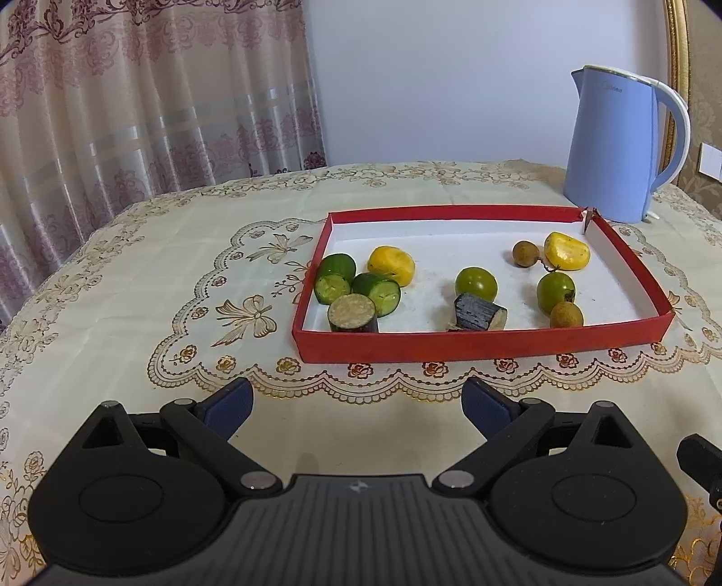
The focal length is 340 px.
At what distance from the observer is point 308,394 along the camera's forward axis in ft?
0.73

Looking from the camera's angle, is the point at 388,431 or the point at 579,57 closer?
the point at 388,431

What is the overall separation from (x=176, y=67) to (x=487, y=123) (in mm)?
1020

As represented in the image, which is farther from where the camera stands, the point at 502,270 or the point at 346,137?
the point at 346,137

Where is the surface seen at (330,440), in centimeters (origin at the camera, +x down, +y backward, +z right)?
(8.5, -19.2, -1.7)

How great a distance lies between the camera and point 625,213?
37.6 cm

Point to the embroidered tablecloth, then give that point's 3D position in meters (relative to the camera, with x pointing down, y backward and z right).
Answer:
[135,288], at (-0.014, -0.351, -0.275)

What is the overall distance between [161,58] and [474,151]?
1082mm

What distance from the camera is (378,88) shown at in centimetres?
105.9

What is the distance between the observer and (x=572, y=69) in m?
0.76

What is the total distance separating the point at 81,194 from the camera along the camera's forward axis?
603 mm

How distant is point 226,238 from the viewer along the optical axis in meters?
0.42

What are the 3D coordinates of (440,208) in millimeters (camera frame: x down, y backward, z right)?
(-100, -353, 89)

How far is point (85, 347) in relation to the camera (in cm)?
27.2

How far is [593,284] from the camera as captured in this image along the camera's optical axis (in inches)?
10.90

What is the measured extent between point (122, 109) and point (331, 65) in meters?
0.78

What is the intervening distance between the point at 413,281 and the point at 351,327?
0.10m

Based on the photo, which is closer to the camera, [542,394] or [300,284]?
[542,394]
